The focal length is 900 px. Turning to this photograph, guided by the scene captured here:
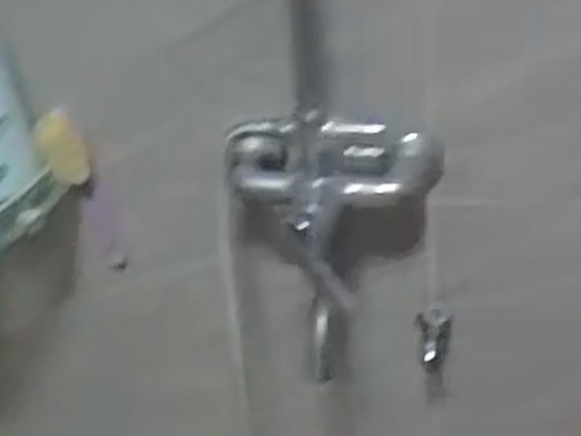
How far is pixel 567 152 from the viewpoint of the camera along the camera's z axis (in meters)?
0.81

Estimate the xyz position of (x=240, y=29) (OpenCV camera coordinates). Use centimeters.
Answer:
(-4.3, -16.2, 77.1)

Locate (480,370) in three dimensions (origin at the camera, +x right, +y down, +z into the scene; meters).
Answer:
(0.228, 0.183, 1.081)

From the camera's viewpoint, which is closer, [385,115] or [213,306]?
[385,115]

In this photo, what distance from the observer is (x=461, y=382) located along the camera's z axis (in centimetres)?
110.5

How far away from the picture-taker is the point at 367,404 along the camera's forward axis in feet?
3.79

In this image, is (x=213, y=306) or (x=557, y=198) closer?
(x=557, y=198)

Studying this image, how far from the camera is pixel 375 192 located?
0.81m

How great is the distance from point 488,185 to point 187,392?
0.53m

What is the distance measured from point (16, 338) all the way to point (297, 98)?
0.54m

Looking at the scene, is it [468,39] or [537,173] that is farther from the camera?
[537,173]

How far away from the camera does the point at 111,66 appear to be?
83.9 centimetres

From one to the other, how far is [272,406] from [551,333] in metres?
0.37

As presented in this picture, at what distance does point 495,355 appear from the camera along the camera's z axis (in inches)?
41.56

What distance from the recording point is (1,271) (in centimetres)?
106.3

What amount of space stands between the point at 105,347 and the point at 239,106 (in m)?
0.44

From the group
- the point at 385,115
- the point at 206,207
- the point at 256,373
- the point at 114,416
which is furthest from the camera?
the point at 114,416

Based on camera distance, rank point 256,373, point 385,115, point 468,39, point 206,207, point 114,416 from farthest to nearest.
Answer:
point 114,416 > point 256,373 > point 206,207 > point 385,115 > point 468,39

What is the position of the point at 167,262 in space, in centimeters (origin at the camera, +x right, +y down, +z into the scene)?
(-13.9, 5.0, 104.6)

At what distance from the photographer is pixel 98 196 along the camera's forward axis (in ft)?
3.21

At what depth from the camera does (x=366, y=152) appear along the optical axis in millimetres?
764

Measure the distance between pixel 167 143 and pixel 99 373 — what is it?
1.324ft

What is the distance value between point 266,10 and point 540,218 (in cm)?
32.9
